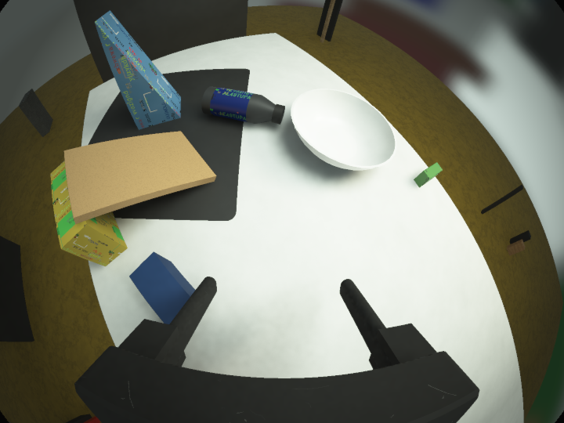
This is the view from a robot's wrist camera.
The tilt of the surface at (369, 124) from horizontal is 52 degrees.
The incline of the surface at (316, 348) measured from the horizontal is 0 degrees.
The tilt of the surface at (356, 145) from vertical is 86 degrees.
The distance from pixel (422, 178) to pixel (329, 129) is 178 mm.
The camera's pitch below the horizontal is 65 degrees.
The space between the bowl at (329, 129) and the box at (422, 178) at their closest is 70 mm.
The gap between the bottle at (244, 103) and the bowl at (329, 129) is 14 mm.
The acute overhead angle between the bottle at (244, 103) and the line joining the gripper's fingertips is 14 degrees.
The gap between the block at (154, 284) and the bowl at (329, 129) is 208 mm.
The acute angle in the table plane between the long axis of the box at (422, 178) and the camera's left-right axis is 29 degrees.
